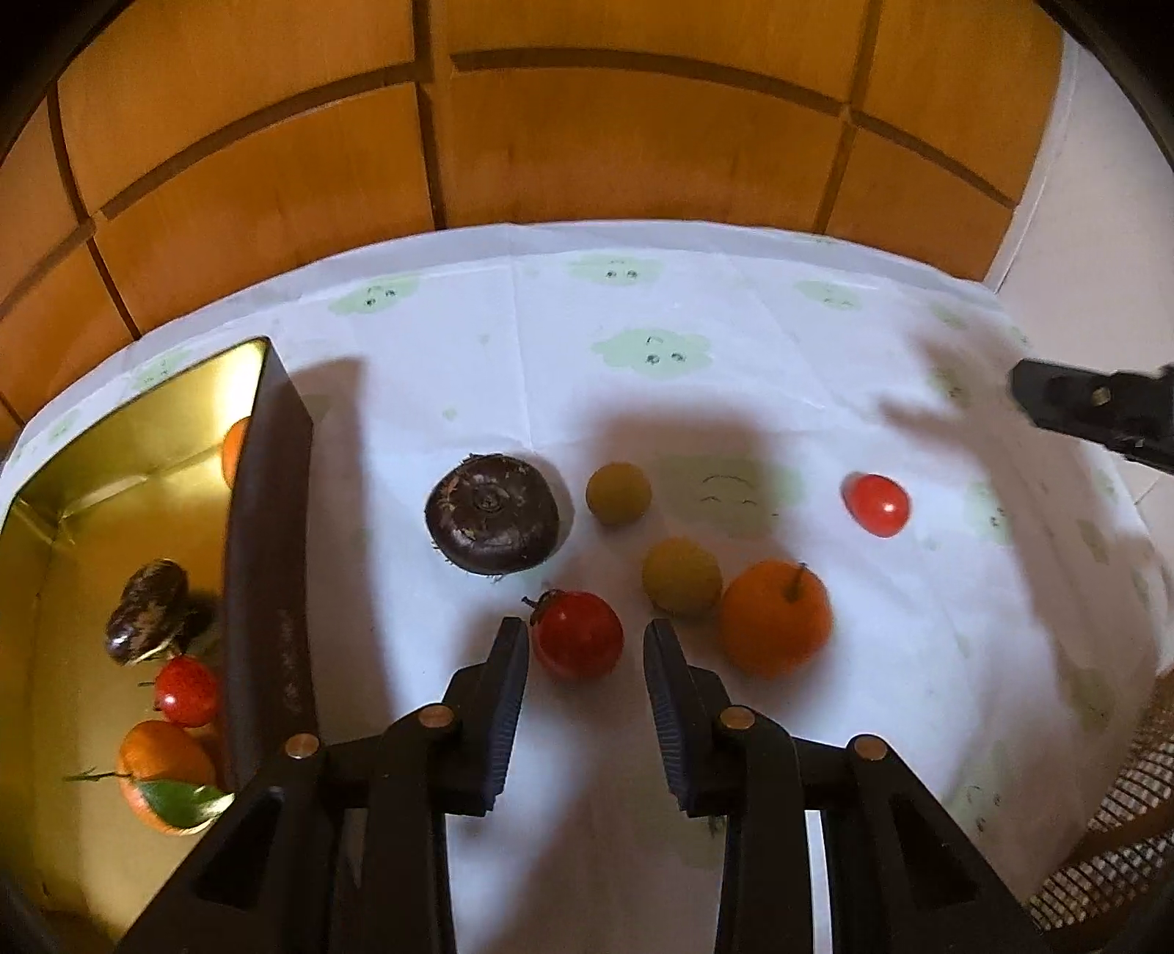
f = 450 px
Given the red tomato seen at (878, 501) and the dark mottled fruit seen at (491, 514), the object that is smaller in reality is the red tomato.
To reach the dark mottled fruit seen at (491, 514), the red tomato seen at (878, 501) would have to move horizontally in the image, toward the left.
Horizontal move in the image needed to bring the dark mottled fruit seen at (491, 514) to the orange seen at (776, 610): right.
